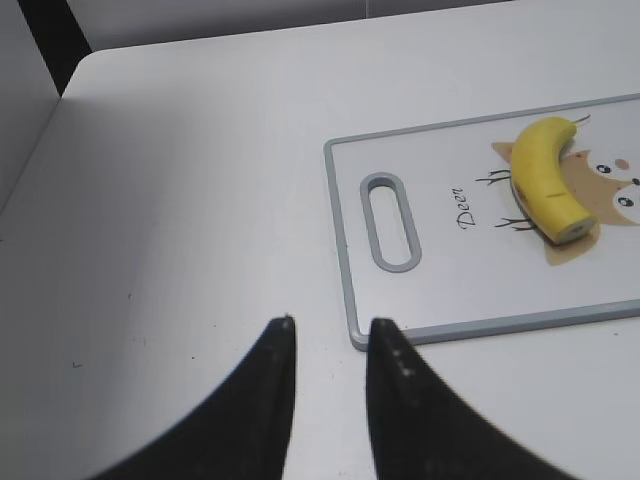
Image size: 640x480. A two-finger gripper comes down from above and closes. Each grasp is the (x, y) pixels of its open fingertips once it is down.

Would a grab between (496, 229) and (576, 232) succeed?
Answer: No

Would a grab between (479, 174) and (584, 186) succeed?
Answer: Yes

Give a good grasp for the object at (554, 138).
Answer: [[488, 173], [577, 188]]

